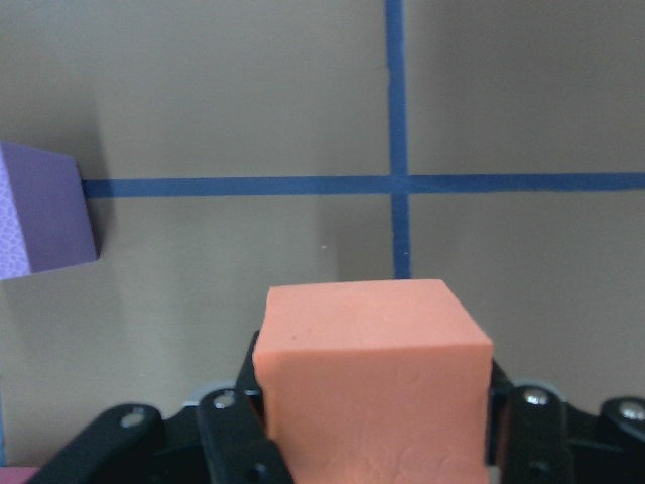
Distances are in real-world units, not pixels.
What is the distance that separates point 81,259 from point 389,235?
0.538ft

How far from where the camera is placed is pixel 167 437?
0.103 metres

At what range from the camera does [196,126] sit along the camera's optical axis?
259mm

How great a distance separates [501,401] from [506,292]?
162mm

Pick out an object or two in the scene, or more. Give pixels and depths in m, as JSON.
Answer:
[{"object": "purple block", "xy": [39, 209], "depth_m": 0.216}, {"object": "orange block", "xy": [374, 373], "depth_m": 0.116}]

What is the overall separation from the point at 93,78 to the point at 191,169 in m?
0.073

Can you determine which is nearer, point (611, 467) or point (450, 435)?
point (611, 467)

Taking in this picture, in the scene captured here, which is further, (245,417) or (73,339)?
(73,339)

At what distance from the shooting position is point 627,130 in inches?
10.12

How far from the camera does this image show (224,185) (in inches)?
10.27

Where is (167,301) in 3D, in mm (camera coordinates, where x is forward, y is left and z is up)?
(266, 92, -35)

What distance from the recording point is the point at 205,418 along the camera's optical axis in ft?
0.338

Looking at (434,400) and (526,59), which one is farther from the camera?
(526,59)

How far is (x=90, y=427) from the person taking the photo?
100 millimetres

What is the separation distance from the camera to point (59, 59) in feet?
0.842

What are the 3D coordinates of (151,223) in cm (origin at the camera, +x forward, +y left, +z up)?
(26.3, 10.0, 0.9)

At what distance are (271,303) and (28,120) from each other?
204mm

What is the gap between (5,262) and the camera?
20.1 cm
